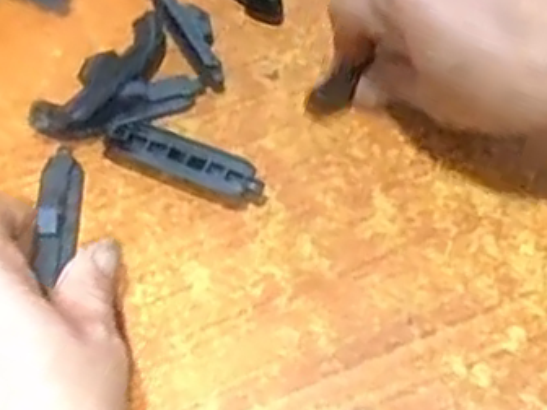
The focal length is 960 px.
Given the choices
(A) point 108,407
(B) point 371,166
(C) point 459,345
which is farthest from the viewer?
(B) point 371,166

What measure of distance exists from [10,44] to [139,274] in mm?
139

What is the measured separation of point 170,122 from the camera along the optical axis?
0.439 meters

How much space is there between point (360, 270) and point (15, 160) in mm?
163

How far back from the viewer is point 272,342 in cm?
38.9

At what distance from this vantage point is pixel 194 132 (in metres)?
0.433

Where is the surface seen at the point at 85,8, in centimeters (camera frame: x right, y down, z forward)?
(-9.1, -9.5, 47.2)

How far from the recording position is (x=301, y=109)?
43.7 centimetres

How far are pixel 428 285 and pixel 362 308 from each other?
3.0 cm

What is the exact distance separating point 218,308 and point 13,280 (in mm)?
100

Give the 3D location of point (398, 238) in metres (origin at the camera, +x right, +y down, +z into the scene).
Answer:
(0.053, 0.014, 0.406)

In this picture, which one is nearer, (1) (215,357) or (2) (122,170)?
(1) (215,357)

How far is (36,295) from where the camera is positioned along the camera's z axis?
324 millimetres

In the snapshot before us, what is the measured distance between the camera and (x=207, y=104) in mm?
441

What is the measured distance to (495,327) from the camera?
0.385 m

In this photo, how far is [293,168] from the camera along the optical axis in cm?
42.2

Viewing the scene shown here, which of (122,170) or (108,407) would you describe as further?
(122,170)

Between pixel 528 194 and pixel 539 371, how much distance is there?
0.256 feet

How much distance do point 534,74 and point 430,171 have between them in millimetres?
90

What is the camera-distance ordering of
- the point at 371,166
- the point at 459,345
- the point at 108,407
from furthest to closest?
the point at 371,166, the point at 459,345, the point at 108,407

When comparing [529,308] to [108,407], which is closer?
[108,407]

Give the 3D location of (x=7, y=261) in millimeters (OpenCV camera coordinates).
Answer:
(-89, 19, 327)

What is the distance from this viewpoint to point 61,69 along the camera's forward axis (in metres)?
0.457
